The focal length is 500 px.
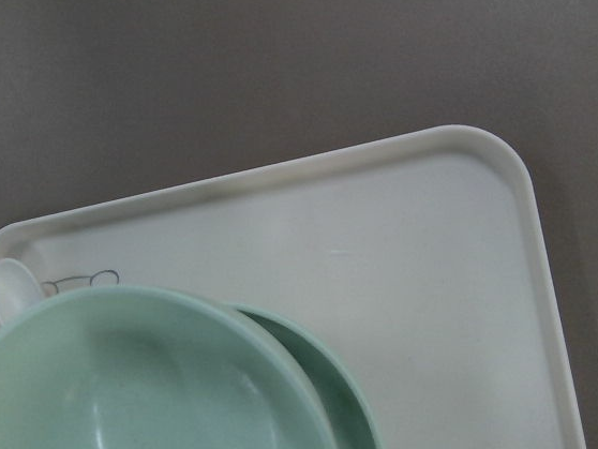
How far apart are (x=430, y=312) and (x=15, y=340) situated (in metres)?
0.175

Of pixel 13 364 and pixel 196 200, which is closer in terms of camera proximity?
pixel 13 364

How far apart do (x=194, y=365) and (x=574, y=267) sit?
0.558 ft

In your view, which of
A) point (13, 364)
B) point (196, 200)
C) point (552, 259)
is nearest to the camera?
point (13, 364)

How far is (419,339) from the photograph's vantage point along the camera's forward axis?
9.22 inches

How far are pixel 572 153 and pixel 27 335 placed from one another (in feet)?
0.785

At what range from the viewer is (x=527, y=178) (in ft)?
0.718

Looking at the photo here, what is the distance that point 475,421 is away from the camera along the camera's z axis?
8.88 inches

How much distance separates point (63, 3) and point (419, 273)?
0.864 ft

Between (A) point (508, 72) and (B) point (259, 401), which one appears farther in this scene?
(A) point (508, 72)

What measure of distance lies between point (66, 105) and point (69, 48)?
0.035 m

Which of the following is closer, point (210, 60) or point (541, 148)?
point (541, 148)

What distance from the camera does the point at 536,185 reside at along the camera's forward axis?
22.6 cm

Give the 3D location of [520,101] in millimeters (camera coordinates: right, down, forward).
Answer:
(102, -57, 230)

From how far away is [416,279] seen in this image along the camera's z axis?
23.6cm

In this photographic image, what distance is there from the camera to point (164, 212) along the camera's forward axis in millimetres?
274

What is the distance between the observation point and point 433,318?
233mm

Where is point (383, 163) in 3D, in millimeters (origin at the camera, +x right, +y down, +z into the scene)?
(41, -30, 243)

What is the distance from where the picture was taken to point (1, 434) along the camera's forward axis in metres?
0.183

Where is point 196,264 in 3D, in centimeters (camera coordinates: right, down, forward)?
(-5.5, 2.1, 26.7)

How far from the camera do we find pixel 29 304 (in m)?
0.274

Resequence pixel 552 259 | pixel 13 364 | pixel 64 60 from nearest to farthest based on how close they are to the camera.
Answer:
pixel 13 364, pixel 552 259, pixel 64 60

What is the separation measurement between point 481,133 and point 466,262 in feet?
0.193
